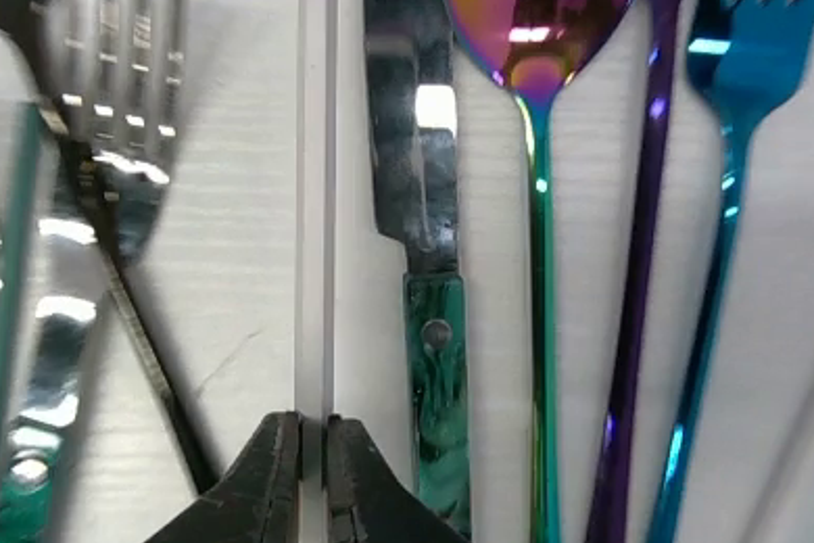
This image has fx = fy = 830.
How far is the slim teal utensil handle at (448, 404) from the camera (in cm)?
17.8
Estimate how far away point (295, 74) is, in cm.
16.4
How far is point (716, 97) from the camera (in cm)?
15.9
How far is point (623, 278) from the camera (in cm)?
17.1
